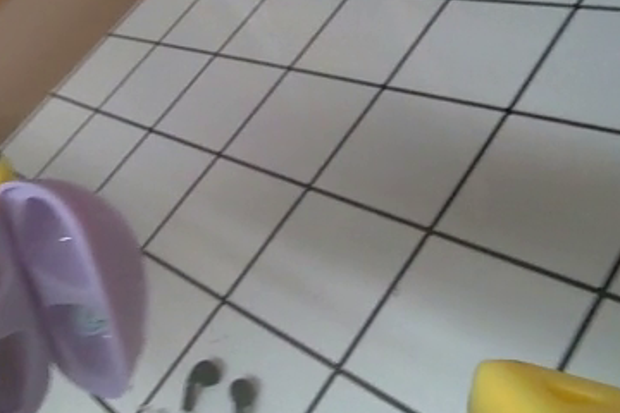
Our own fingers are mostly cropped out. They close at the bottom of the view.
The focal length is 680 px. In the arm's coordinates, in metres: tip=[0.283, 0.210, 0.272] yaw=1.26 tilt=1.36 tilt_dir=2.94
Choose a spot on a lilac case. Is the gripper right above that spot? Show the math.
Lilac case: at (26, 284)
Going straight down, the gripper lands: below the image
Gap right in the image ≈ -0.036 m
Gap up in the image ≈ 0.027 m
Image right, in the arm's axes = (cos(yaw), sin(yaw)) = (cos(1.26), sin(1.26)) = (0.306, 0.952)
Image up, in the arm's axes = (-sin(yaw), cos(yaw)) = (-0.952, 0.306)
Move = gap right × image right + gap up × image up = -0.036 × (0.306, 0.952) + 0.027 × (-0.952, 0.306) = (-0.037, -0.026) m
New position = tip + move = (0.283, 0.210) + (-0.037, -0.026) = (0.246, 0.184) m
Distance to move = √((-0.037)² + (-0.026)²) = 0.045 m
Lined up (within 0.02 m)? 0.045 ≥ 0.02, so no
